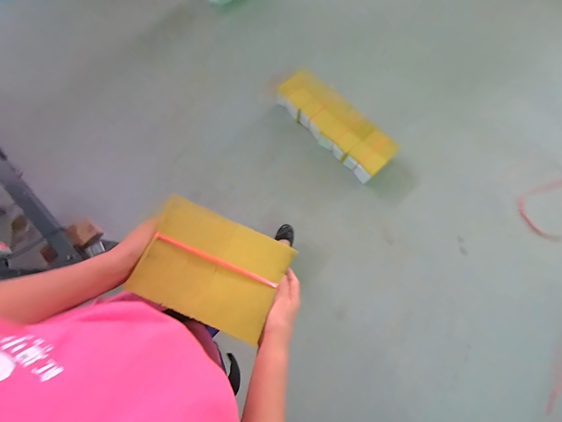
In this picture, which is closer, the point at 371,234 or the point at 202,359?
the point at 202,359

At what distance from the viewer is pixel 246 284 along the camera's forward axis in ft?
1.39

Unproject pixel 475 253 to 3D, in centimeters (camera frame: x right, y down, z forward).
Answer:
(91.0, 19.8, 123.1)

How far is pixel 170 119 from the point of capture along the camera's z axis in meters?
1.57

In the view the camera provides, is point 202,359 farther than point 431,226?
No

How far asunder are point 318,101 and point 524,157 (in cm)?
96.6

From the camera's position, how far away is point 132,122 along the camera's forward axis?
56.71 inches

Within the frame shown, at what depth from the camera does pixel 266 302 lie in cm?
41.9

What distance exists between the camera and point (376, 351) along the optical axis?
4.087 feet

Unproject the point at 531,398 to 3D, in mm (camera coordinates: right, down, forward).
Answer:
(1137, 852, 1197)

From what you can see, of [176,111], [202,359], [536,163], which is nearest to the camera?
[202,359]

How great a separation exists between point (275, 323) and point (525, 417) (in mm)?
1551

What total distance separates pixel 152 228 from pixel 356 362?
121.0cm

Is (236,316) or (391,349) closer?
(236,316)

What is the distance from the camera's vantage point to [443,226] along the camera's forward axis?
129.4cm

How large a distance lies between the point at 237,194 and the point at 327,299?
693 millimetres

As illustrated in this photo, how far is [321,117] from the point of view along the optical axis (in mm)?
1279

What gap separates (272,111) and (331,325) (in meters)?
1.09

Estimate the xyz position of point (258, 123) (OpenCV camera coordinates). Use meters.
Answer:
(-0.113, -0.435, 1.309)

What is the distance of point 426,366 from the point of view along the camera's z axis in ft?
3.99

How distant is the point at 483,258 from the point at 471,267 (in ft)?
0.22

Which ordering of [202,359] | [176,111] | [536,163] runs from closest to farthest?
1. [202,359]
2. [536,163]
3. [176,111]

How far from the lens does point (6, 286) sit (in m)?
0.33
